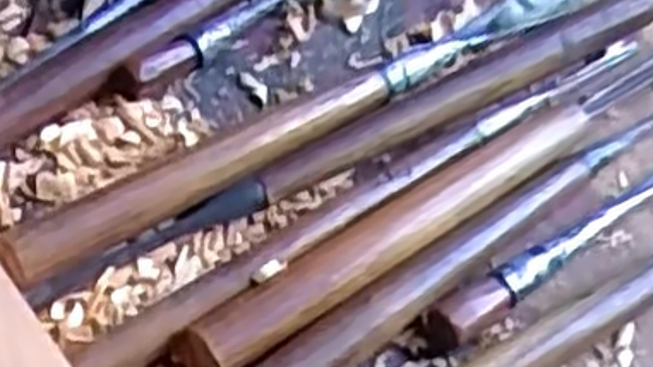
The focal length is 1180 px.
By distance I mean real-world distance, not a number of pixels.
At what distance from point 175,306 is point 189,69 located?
108mm

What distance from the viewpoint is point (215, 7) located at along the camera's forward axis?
0.447m

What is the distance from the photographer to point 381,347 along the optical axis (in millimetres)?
362

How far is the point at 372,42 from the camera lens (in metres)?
0.452

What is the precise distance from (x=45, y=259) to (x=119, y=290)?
0.096 ft

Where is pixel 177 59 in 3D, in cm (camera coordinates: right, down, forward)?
(-5.4, -4.5, 42.8)

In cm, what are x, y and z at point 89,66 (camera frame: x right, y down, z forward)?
(-8.4, -4.2, 41.8)

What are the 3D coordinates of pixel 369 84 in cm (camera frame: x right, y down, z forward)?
(1.5, -3.5, 42.5)

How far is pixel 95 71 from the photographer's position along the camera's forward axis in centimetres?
41.7

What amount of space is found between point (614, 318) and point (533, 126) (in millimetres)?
77

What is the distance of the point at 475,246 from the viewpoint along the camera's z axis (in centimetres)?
38.4

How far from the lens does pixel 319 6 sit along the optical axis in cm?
46.0

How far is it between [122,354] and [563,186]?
16.0 cm

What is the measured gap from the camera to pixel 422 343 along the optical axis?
1.211ft

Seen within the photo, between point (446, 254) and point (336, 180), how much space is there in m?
0.047

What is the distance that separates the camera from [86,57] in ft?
1.374

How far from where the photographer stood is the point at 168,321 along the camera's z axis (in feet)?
1.155
